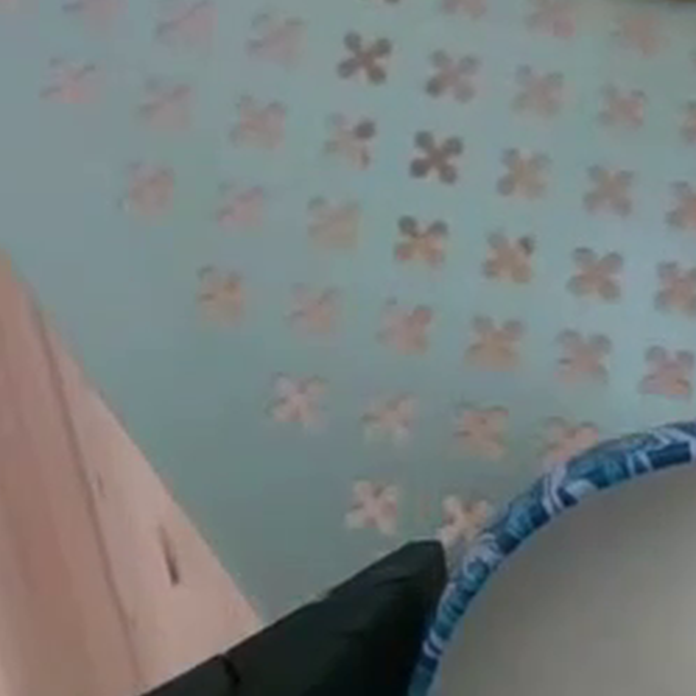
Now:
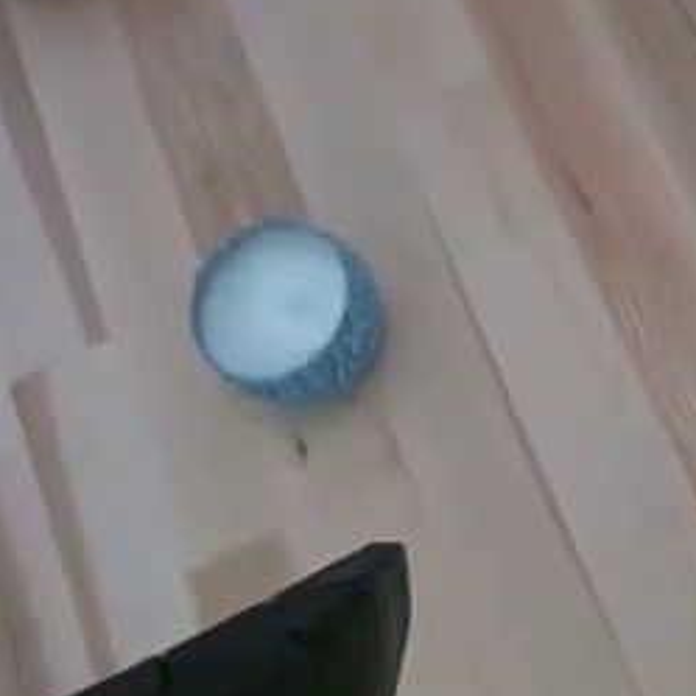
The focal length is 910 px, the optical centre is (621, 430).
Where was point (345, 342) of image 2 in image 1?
out of view
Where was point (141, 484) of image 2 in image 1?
out of view
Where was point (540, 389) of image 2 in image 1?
out of view
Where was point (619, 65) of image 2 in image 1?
out of view
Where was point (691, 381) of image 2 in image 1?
out of view
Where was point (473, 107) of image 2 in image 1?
out of view
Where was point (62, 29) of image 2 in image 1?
out of view
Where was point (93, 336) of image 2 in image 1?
out of view
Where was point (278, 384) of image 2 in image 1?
out of view
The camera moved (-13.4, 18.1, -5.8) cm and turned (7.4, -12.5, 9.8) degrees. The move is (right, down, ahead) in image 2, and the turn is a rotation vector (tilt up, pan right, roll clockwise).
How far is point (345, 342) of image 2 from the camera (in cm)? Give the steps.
Match in image 1: out of view, so can't triangulate
Depth ≈ 30.5 cm
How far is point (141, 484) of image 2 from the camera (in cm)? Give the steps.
Match in image 1: out of view, so can't triangulate
Depth ≈ 33.6 cm
